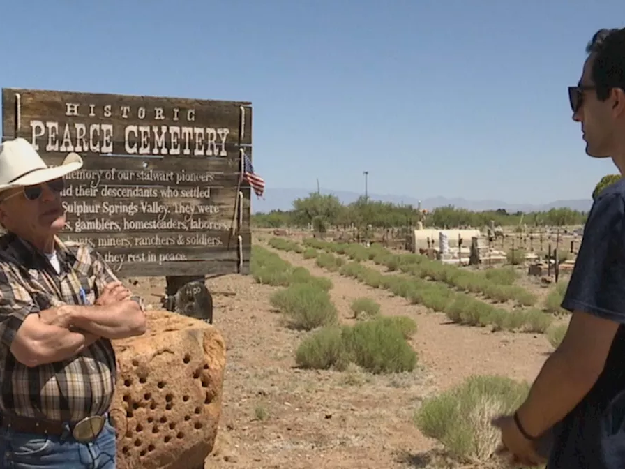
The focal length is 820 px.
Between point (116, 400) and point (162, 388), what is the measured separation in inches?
11.4

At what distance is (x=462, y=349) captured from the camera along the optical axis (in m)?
13.0

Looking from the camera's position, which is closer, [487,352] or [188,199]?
[188,199]

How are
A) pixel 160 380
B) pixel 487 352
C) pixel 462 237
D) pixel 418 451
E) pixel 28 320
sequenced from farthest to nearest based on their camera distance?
pixel 462 237 > pixel 487 352 > pixel 418 451 > pixel 160 380 > pixel 28 320

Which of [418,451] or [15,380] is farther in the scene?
[418,451]

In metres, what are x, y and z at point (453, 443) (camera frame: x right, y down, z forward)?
(1.08, 1.59, 6.24)

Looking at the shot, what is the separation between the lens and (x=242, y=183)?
7182mm

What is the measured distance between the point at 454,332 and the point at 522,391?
7937 mm

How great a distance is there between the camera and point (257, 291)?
72.5ft

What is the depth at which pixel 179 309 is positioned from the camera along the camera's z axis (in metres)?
7.27

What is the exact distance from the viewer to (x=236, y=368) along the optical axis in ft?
32.0

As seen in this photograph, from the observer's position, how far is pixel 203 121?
7025 mm

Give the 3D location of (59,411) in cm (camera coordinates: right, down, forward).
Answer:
(-87, 61, 288)

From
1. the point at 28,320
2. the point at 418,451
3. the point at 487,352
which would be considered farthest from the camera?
the point at 487,352

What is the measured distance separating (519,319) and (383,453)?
9376mm

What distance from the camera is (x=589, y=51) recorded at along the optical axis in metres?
2.07

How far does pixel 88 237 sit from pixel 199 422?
211 centimetres

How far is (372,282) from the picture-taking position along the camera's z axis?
25762 millimetres

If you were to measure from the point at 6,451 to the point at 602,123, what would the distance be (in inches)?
89.0

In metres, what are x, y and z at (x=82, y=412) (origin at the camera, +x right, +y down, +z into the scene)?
(-0.81, 0.63, 2.92)

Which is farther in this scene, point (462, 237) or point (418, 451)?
point (462, 237)

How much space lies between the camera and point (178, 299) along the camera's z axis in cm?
729

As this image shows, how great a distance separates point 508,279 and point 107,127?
19057 millimetres
